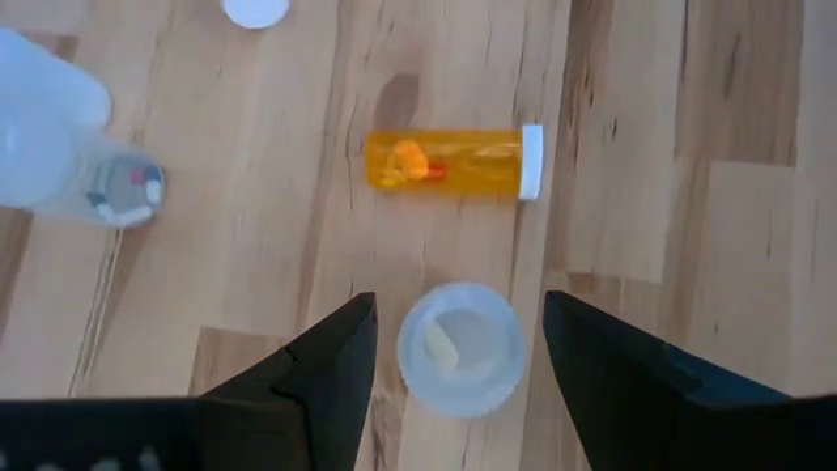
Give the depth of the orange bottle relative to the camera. The depth is 15.9 cm.
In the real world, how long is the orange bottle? I'd guess 6.5 cm.
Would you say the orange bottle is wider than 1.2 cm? yes
